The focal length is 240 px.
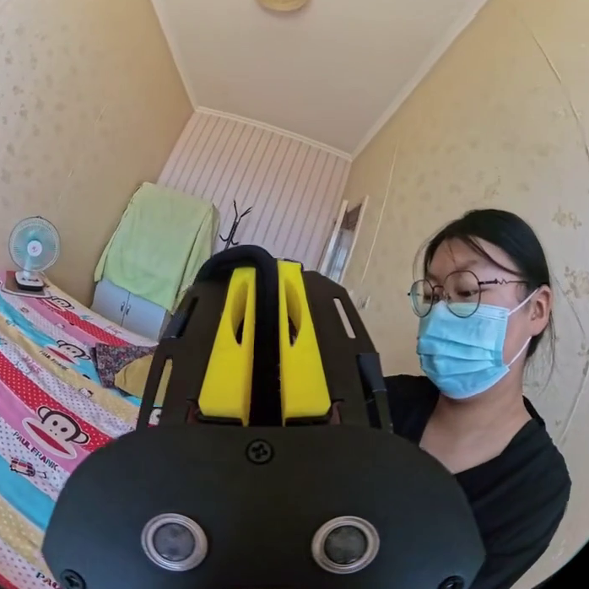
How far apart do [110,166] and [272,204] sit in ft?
5.976

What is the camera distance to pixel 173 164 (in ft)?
7.946

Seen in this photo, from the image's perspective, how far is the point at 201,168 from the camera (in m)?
2.492

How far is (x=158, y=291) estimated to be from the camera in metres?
2.176

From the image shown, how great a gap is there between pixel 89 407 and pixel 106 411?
0.235 ft

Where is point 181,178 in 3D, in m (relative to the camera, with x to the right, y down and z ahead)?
(-1.353, -1.389, 2.453)

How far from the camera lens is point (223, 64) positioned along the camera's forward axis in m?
1.579

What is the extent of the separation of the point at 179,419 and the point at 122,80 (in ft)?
8.307

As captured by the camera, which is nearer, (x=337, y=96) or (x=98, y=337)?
(x=98, y=337)

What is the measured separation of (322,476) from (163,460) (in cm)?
3.7

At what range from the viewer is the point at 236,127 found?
253.4cm

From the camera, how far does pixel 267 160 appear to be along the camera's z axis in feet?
8.622

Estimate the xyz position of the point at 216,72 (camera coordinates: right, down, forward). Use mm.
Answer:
(-765, -2296, 1698)

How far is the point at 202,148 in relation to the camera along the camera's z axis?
247.7cm

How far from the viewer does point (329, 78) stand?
158.2cm

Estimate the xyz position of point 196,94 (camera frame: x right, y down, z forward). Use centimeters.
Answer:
(-117.4, -244.5, 211.6)

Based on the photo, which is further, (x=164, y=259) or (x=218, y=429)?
(x=164, y=259)

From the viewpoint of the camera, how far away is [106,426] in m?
0.605

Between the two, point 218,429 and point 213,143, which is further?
point 213,143

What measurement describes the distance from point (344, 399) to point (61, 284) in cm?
257.2

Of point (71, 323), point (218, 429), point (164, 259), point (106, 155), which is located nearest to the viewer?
point (218, 429)

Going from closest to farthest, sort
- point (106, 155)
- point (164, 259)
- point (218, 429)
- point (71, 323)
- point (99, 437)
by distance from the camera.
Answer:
point (218, 429), point (99, 437), point (71, 323), point (106, 155), point (164, 259)

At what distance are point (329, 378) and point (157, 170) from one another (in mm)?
3191
